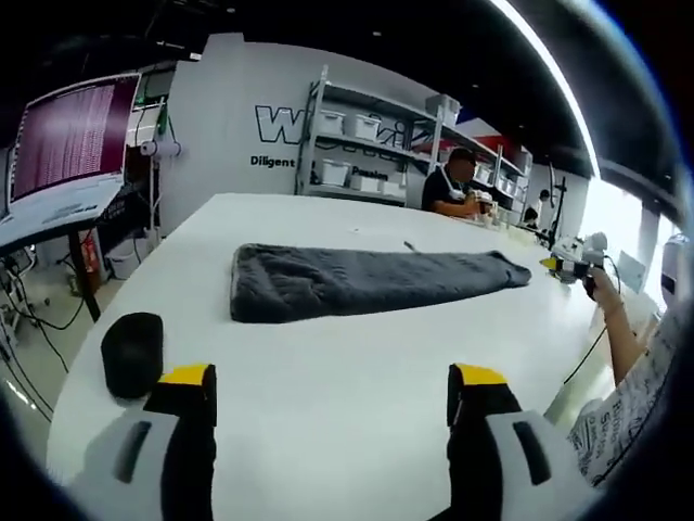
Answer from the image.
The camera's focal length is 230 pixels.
Input: Do you think pixel (193, 106) or pixel (522, 189) is closer to the camera?
Output: pixel (193, 106)
Input: Work out which of pixel (491, 290) and pixel (350, 356) is closer to the camera.
Output: pixel (350, 356)
Input: Who's farther from the camera here, pixel (232, 210) or pixel (405, 90)?
Output: pixel (405, 90)
Input: what depth is pixel (266, 279) at
Measure in millimetres. A rough figure will do. Just the number.
Output: 270
Input: Report the point-to-point distance between pixel (193, 106) and pixel (232, 210). Measure in millimetres. A rough figure will do. Just the number.
Output: 2272
